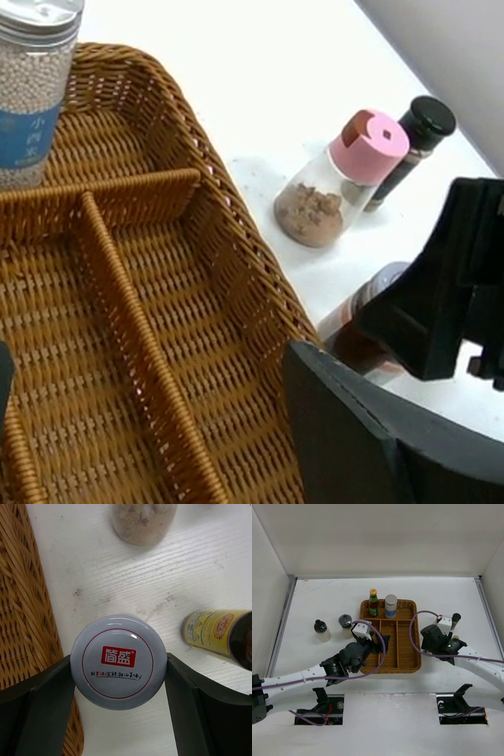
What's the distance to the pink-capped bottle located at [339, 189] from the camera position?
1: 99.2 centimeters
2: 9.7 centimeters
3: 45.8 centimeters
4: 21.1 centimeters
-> 3
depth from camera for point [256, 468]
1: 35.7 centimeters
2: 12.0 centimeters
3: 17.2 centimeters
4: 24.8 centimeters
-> 1
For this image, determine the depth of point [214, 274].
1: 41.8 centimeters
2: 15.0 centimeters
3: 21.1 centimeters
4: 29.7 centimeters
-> 1
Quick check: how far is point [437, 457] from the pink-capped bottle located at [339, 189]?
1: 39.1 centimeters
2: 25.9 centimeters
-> 1
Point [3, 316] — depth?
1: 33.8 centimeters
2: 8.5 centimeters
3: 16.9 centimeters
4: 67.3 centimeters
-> 1
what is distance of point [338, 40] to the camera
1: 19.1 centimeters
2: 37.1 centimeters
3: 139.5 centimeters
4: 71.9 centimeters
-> 4
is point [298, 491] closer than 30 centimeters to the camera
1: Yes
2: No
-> 2
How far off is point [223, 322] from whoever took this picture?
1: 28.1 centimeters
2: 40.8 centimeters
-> 2
